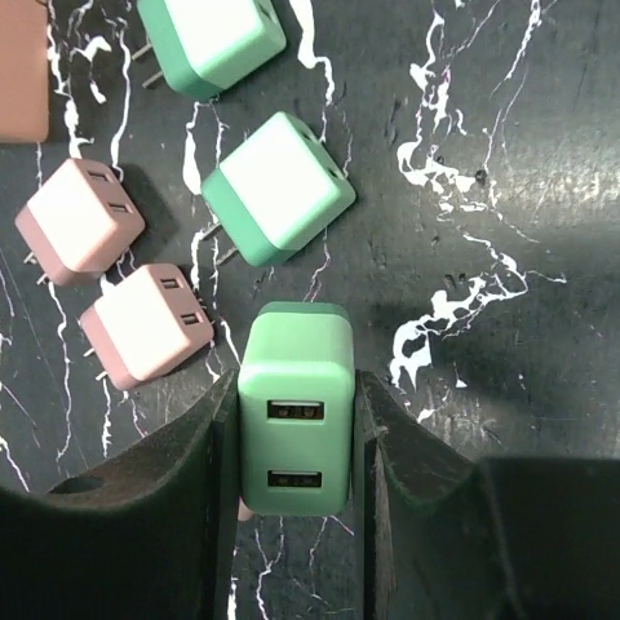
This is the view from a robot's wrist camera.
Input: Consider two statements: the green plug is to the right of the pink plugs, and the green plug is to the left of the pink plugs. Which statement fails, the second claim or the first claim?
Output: the second claim
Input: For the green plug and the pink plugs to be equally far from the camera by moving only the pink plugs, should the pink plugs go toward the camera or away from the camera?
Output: toward the camera
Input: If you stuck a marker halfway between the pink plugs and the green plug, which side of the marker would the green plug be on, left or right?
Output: right
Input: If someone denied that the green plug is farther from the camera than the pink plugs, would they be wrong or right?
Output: right
